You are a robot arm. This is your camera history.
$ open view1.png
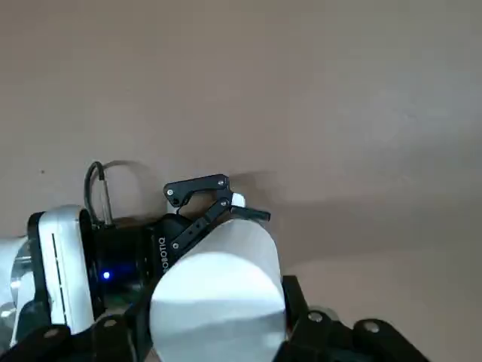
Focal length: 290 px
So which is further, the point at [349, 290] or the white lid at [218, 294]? The point at [349, 290].
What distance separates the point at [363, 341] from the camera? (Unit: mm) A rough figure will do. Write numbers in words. Ninety-four millimetres.
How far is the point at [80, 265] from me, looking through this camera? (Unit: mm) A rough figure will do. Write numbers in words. Two hundred five millimetres.
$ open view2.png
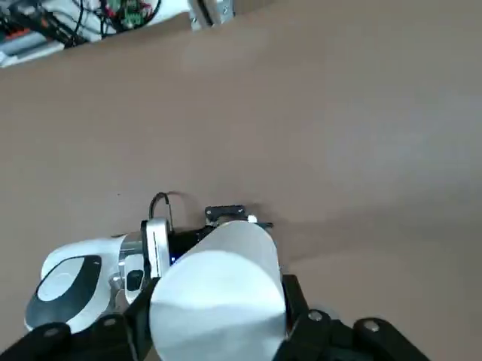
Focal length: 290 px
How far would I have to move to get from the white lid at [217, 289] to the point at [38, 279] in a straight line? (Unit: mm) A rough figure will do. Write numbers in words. Five hundred eighty-four millimetres.
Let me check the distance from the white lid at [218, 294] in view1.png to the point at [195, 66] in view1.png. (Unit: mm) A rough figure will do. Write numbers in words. Two hundred sixty-eight millimetres.
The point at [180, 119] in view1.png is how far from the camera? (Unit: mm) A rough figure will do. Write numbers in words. Three hundred twenty-two millimetres.
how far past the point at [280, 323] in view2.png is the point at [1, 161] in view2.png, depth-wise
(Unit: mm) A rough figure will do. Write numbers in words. Four hundred forty-nine millimetres.
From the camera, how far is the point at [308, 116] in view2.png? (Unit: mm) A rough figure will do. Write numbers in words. Four hundred eighty-six millimetres.
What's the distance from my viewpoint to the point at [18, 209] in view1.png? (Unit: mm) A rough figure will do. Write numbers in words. Three hundred forty-six millimetres.
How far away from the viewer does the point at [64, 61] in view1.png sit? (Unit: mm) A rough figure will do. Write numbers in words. Three hundred thirty-three millimetres.
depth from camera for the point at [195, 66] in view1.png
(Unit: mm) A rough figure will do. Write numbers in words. Three hundred eighteen millimetres.
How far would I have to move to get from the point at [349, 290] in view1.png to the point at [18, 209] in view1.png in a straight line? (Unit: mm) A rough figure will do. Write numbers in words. Three hundred ninety-two millimetres.
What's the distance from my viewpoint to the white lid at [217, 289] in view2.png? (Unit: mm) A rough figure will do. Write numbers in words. One hundred twenty-eight millimetres.
